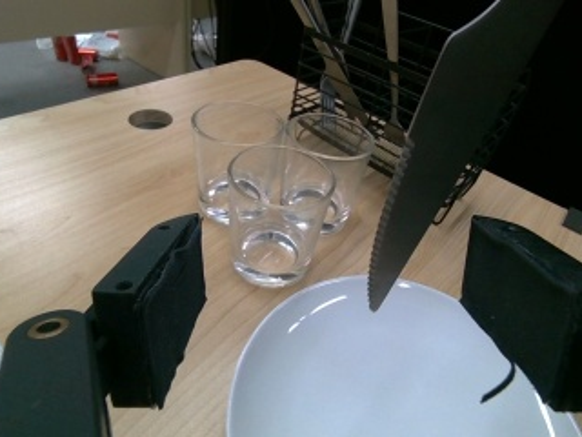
How far is the surface at column 373, row 212 from me, looking through this camera? Roughly is fine. Use a full sentence.
Answer: The surface at column 373, row 212 is at a depth of 0.39 meters.
closer to camera: the surface at column 466, row 212 or the surface at column 95, row 390? Use a full sentence.
Answer: Checking the surface at column 466, row 212 against the surface at column 95, row 390, the one with less depth is the surface at column 95, row 390.
From where this photo was taken, how far away is the surface at column 515, row 275? Roughly is fine. Use a full sentence.
Answer: From the viewpoint of this photo, the surface at column 515, row 275 is 0.08 meters away.
